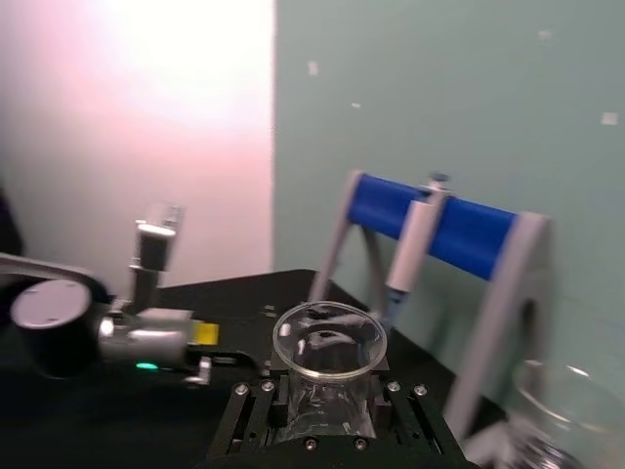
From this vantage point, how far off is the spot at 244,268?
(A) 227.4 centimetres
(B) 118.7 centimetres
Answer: B
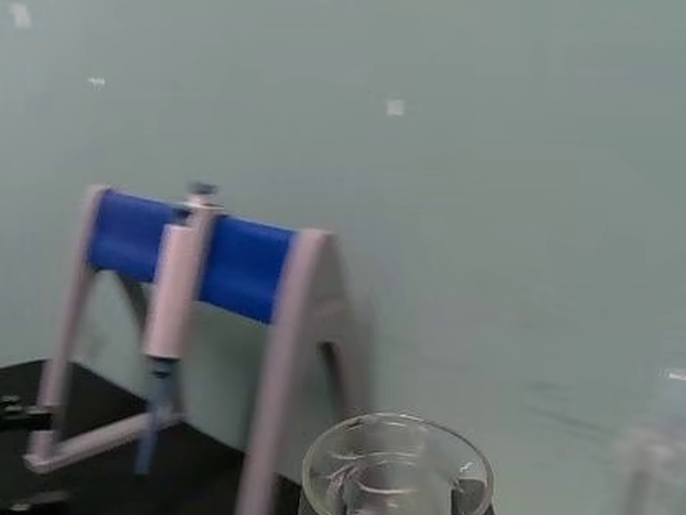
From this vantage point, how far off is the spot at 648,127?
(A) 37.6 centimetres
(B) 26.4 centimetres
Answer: A
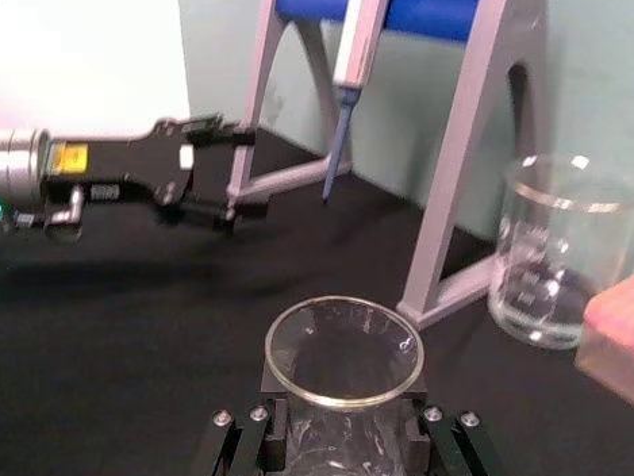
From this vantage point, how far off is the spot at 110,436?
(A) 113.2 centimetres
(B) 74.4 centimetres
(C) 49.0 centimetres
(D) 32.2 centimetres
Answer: D
